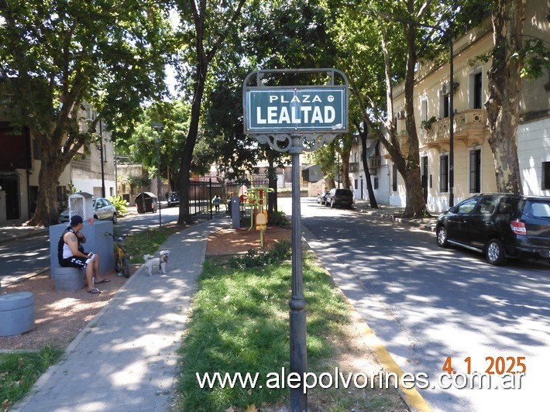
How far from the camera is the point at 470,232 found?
10.6 m

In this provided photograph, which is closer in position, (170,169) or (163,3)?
(163,3)

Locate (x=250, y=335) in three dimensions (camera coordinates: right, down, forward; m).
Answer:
(-0.28, 1.50, 4.77)

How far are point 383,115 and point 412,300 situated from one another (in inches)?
1028

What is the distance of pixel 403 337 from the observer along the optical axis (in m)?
5.15

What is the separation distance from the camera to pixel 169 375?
3.98m

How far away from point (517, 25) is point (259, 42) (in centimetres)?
858

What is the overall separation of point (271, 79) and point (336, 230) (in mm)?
6459

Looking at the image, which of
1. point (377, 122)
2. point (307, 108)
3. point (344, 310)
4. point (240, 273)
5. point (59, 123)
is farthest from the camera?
point (377, 122)

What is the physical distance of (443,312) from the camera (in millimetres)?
6059

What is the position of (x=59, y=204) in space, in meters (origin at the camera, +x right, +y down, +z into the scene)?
(-13.12, -0.07, 25.14)

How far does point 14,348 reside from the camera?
4.78 m

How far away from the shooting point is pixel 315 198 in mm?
60656

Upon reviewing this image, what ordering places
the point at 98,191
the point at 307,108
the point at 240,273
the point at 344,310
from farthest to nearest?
the point at 98,191
the point at 240,273
the point at 344,310
the point at 307,108

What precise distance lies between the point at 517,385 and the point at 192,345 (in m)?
3.28

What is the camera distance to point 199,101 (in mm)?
16375

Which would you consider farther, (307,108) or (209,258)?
(209,258)

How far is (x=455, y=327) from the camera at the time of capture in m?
5.42

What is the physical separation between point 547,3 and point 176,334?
699 inches

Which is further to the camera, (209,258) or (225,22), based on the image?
(225,22)

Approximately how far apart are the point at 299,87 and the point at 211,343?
2.90 meters

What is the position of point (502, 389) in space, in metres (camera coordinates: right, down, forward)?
(2.13, 1.73, 3.88)

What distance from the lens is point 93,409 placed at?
3.43m
